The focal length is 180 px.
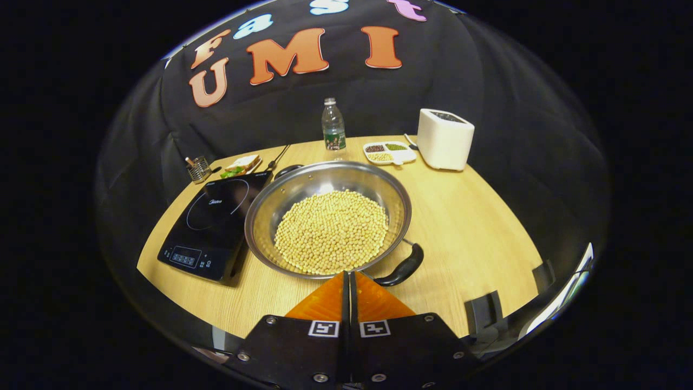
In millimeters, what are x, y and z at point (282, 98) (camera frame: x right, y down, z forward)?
(-281, -494, 593)

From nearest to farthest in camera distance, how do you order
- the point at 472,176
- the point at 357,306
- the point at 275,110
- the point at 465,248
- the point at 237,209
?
1. the point at 357,306
2. the point at 465,248
3. the point at 237,209
4. the point at 472,176
5. the point at 275,110

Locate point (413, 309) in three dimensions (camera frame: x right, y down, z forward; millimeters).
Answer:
(83, 157, 166)

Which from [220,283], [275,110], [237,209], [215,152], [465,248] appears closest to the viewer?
[220,283]

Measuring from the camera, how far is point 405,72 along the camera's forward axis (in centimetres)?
53.1

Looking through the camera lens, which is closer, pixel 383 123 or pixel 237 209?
pixel 237 209

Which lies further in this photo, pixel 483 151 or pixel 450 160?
pixel 483 151

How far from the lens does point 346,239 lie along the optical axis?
0.258 m

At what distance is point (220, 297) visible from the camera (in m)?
0.180

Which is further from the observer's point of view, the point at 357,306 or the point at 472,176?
the point at 472,176

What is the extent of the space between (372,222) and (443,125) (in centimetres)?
31.6

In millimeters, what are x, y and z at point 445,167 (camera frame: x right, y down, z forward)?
(260, -98, 401)

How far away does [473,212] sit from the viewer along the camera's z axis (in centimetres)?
28.2

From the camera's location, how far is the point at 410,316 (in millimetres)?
67

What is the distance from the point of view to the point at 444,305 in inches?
6.27

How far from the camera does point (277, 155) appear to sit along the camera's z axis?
0.622m

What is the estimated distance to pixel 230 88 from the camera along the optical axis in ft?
1.651

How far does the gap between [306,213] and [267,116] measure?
0.634 meters

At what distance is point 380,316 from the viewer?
7.7 cm

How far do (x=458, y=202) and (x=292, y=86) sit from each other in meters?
0.762

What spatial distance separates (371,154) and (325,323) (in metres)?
0.481

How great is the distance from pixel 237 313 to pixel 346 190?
12.62 inches

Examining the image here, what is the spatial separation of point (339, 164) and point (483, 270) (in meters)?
0.337
